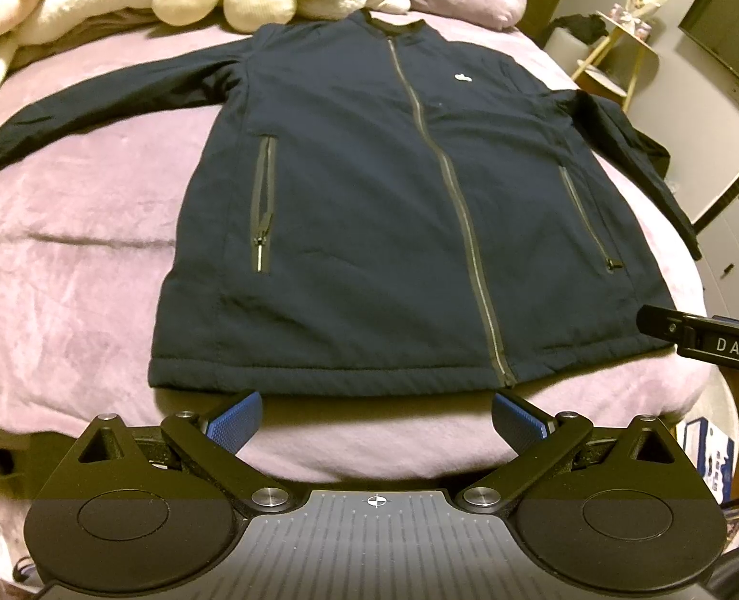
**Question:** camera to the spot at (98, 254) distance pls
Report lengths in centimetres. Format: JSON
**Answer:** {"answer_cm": 26.0}

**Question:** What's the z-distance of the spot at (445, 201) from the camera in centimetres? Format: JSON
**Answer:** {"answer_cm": 33.0}

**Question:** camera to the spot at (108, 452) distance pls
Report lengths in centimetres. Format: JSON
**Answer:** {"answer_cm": 7.3}

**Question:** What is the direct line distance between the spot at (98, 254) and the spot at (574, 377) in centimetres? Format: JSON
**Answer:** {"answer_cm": 46.2}

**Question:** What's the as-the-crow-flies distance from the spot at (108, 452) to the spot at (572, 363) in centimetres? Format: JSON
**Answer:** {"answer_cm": 33.5}

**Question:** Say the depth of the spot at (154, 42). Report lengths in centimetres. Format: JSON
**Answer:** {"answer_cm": 49.1}

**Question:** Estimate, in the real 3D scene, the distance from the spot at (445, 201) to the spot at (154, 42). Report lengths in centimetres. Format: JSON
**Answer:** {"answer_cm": 69.3}

